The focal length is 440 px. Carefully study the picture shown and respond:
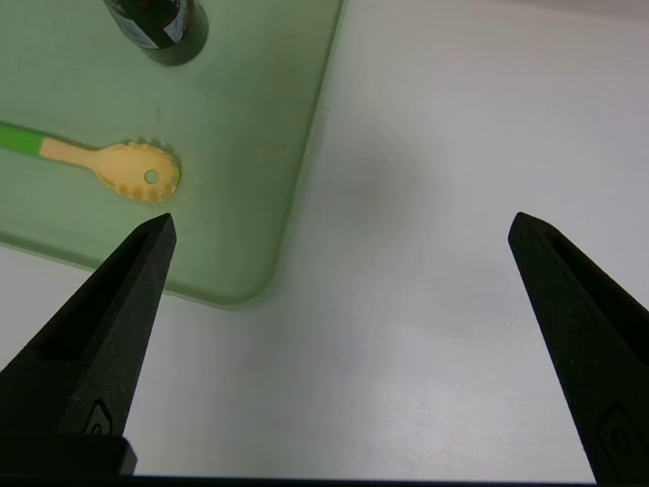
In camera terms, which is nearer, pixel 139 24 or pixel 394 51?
pixel 139 24

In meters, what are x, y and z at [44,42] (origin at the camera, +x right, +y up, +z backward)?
(-0.199, 0.143, -0.299)

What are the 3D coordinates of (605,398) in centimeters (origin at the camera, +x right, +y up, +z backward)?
(5.0, -2.8, -8.0)

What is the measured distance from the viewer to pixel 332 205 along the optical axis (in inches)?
11.08

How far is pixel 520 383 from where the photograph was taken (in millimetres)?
268

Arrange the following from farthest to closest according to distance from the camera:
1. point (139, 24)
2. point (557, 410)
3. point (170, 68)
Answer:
point (170, 68), point (557, 410), point (139, 24)

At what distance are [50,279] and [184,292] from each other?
0.326 feet

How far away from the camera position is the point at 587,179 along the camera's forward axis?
0.270m

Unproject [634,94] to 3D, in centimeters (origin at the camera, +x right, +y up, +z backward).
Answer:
(18.5, 8.9, -27.0)

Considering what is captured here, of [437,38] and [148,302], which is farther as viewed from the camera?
[437,38]

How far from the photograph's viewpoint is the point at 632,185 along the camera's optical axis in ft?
0.878

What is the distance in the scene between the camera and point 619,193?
0.268 metres

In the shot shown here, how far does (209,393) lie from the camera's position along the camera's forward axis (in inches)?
11.14

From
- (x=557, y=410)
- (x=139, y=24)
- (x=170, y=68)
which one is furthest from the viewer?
(x=170, y=68)

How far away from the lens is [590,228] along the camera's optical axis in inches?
10.56

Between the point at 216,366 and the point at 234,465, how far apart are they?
0.064m

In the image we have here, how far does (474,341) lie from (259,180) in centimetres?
16.8

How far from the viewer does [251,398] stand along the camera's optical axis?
28.1 centimetres

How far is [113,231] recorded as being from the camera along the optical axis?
0.290 m

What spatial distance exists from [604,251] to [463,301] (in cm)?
8.7

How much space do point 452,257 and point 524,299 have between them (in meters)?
0.049

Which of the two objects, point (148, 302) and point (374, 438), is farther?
point (374, 438)

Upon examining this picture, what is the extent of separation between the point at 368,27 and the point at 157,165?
163 millimetres
